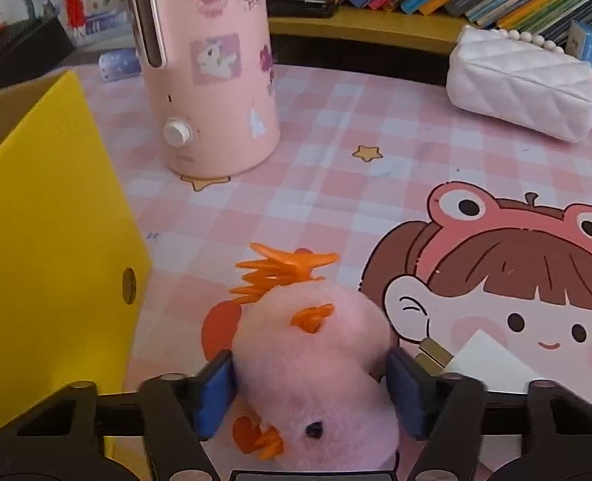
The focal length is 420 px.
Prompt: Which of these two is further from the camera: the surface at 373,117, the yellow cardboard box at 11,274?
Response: the surface at 373,117

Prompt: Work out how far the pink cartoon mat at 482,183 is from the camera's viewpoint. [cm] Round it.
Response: approx. 26 cm

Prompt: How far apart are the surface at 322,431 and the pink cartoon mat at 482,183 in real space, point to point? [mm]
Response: approx. 204 mm

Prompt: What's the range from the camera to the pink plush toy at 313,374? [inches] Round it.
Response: approx. 5 in

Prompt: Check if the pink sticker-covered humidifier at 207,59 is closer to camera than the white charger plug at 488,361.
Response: no

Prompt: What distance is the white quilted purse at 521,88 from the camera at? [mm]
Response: approx. 265 mm

